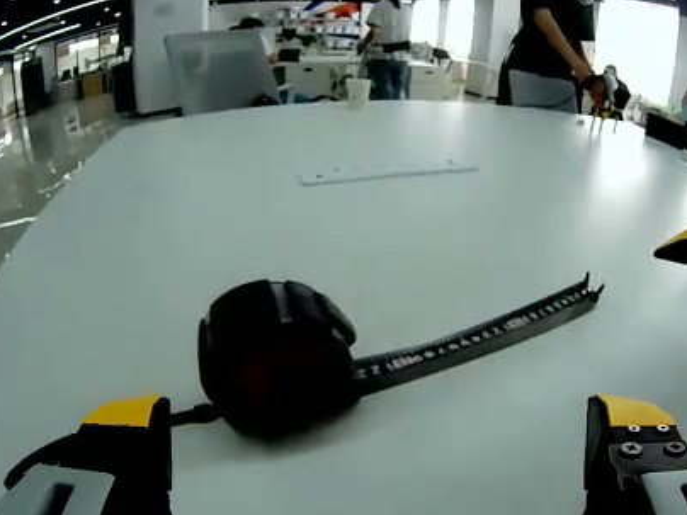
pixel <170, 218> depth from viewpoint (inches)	17.3
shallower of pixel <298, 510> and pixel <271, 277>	pixel <298, 510>
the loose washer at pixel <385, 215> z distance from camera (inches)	no loose washer in view
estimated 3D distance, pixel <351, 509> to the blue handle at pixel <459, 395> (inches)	not in view
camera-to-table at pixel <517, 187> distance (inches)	20.9
